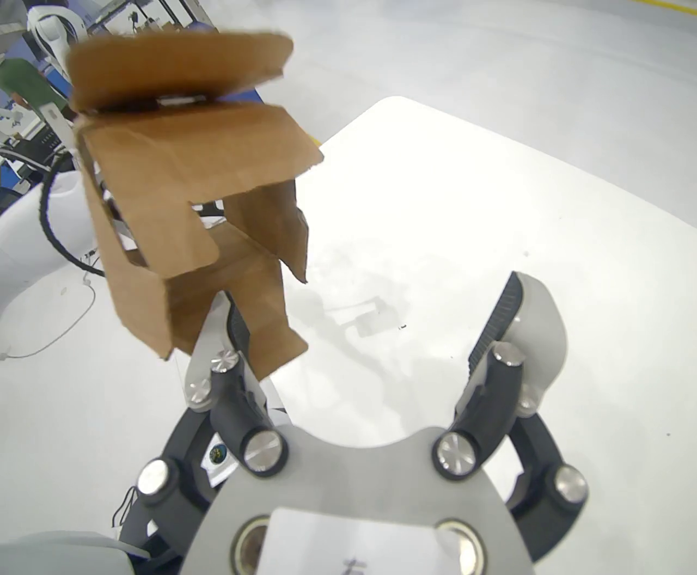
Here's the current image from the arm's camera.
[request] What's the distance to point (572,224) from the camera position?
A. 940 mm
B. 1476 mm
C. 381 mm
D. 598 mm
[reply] C.
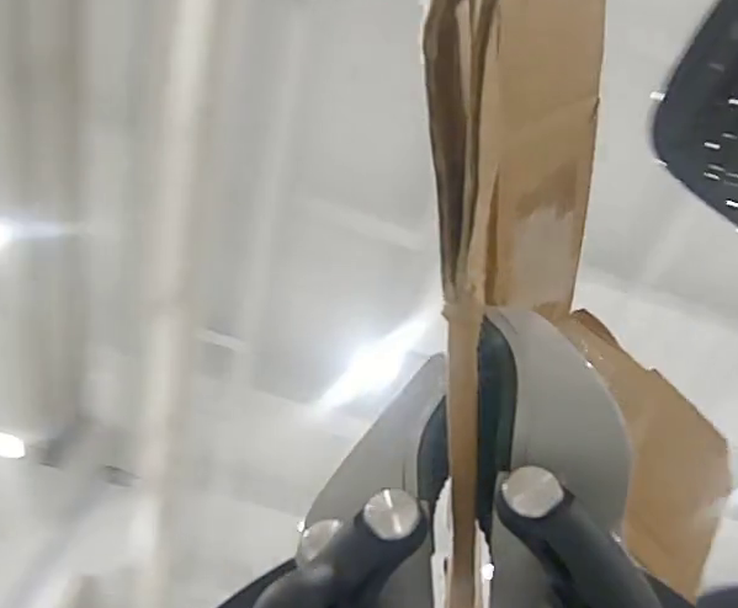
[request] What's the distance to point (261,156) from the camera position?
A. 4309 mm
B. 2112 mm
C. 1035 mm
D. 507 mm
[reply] A.
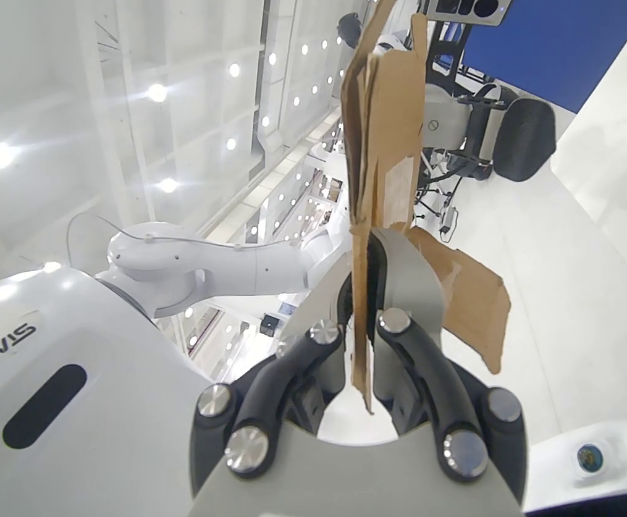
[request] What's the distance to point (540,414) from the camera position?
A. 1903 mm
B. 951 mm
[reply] B.
